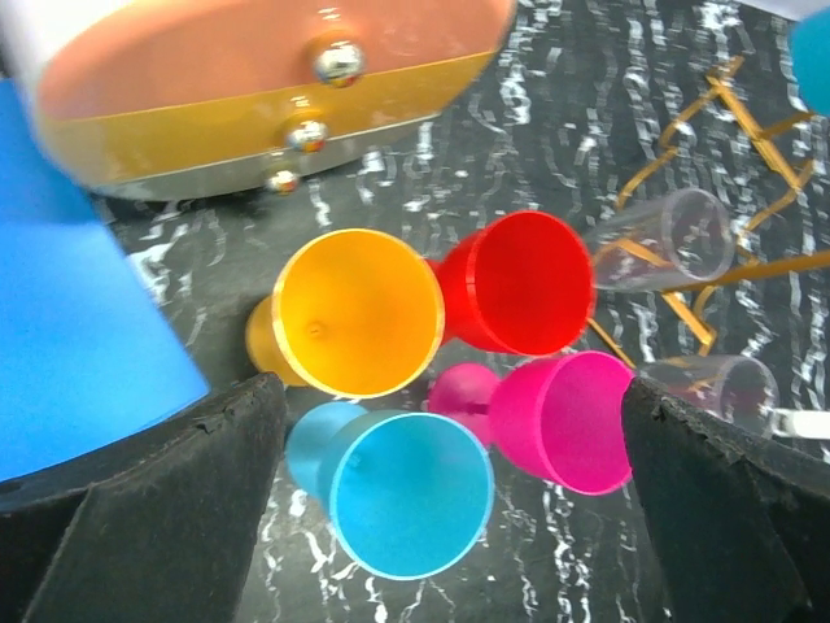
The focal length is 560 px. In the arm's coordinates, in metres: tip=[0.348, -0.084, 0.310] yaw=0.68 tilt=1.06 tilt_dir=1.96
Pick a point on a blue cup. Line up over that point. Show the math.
Blue cup: at (392, 466)
Where the gripper would land: (329, 381)
Offset right in the image ~ 0.061 m
Offset up in the image ~ -0.055 m
Image right, in the arm's axes = (cos(yaw), sin(yaw)) = (cos(0.68), sin(0.68)) = (0.778, 0.629)
Image up, in the arm's axes = (-sin(yaw), cos(yaw)) = (-0.629, 0.778)
Move = offset right * image right + offset up * image up = 0.061 * (0.778, 0.629) + (-0.055) * (-0.629, 0.778) = (0.082, -0.004) m
New position = tip + move = (0.348, -0.084) + (0.082, -0.004) = (0.430, -0.088) m
Distance to move = sqrt(0.082**2 + (-0.004)**2) = 0.082 m
Already lined up (within 0.02 m)? 0.082 >= 0.02, so no
